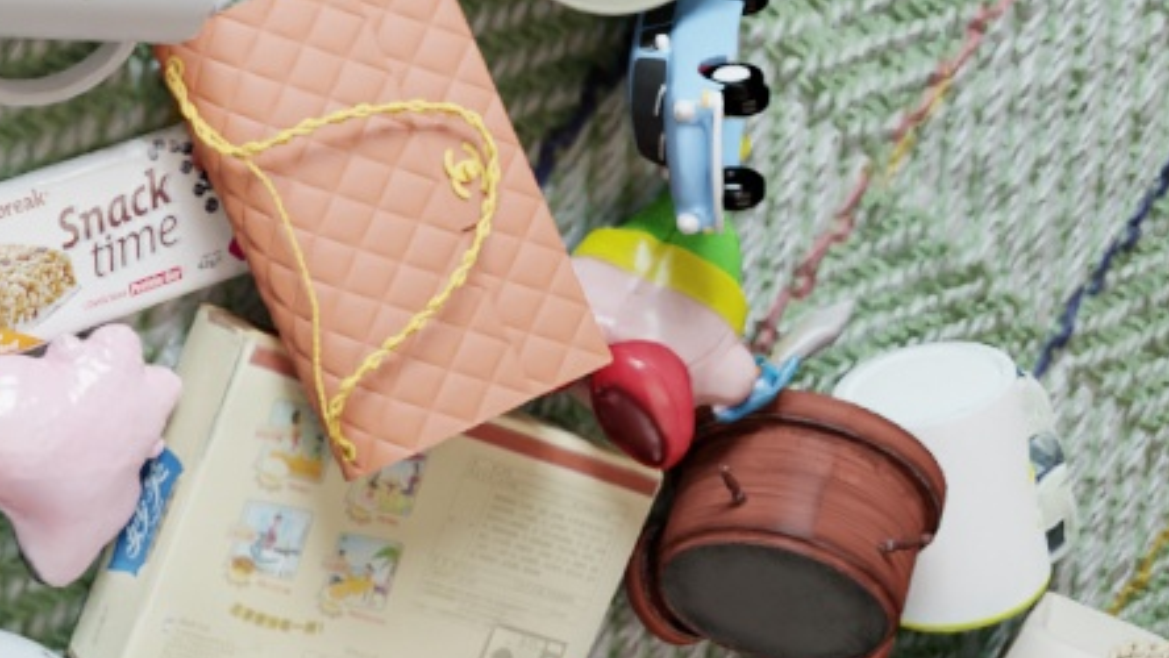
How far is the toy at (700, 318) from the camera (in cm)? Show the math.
Edges: (639, 463), (847, 310)
Physical size ≈ 10.4 cm
Apparent size = √((847 - 639)² + (463 - 310)²) = 258 px
Focal length ≈ 2420 px
Depth = focal length · physical size / apparent size = 2420 · 10.4 / 258 = 97.6 cm
